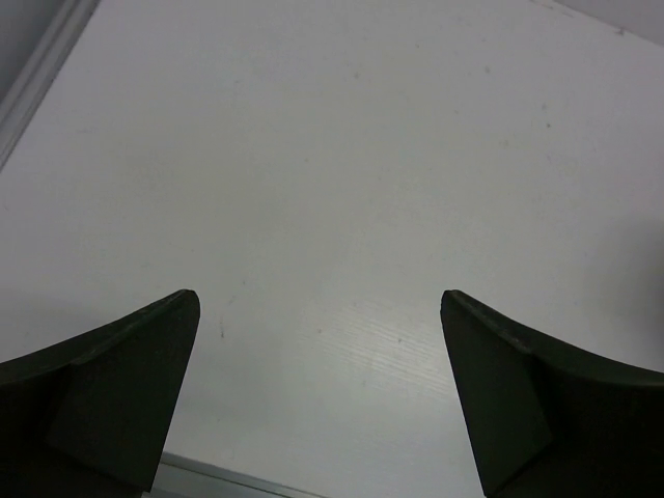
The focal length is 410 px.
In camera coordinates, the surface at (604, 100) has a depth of 55.0 cm.
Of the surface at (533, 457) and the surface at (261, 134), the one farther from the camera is the surface at (261, 134).
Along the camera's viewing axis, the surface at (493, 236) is 47.1 cm out.
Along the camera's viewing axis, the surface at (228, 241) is 41.8 cm out.
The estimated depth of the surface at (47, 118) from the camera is 41.8 cm.
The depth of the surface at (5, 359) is 36.0 cm.
